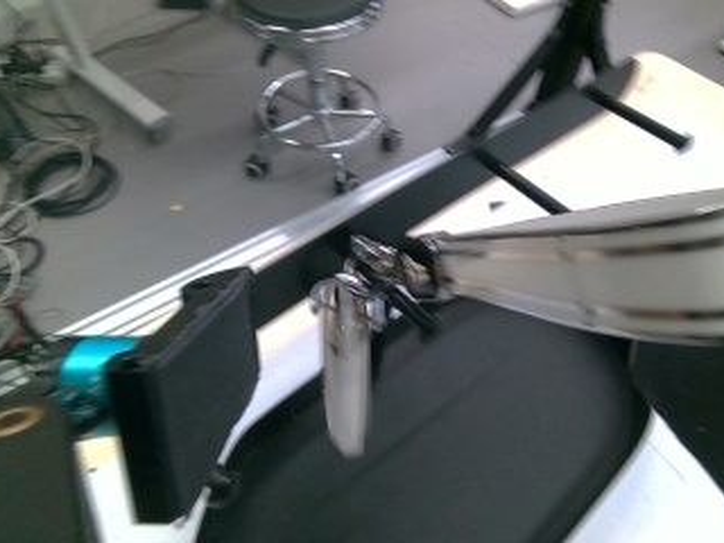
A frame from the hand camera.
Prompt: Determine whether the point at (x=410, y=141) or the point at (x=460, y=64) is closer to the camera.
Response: The point at (x=410, y=141)

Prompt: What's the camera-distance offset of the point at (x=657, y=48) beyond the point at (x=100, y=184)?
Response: 47 centimetres

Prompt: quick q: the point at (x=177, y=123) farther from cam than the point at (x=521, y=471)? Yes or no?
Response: Yes

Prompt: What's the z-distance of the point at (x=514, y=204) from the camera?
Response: 42 centimetres

